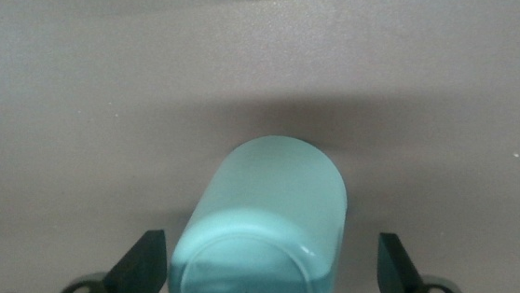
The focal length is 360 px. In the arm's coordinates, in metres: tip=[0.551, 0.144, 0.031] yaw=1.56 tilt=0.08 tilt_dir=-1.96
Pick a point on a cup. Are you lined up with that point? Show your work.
Cup: pixel (265, 240)
Where the gripper would land: (275, 242)
Offset right in the image ≈ 0.003 m
Offset up in the image ≈ 0.023 m
Image right, in the arm's axes = (cos(yaw), sin(yaw)) = (cos(1.56), sin(1.56)) = (0.011, 1.000)
Image up, in the arm's axes = (-sin(yaw), cos(yaw)) = (-1.000, 0.011)
Move = offset right * image right + offset up * image up = 0.003 * (0.011, 1.000) + 0.023 * (-1.000, 0.011) = (-0.023, 0.003) m
New position = tip + move = (0.551, 0.144) + (-0.023, 0.003) = (0.528, 0.147) m
Length of the move = sqrt((-0.023)^2 + 0.003^2) = 0.023 m
Lined up (within 0.02 m)? 0.023 >= 0.02, so no
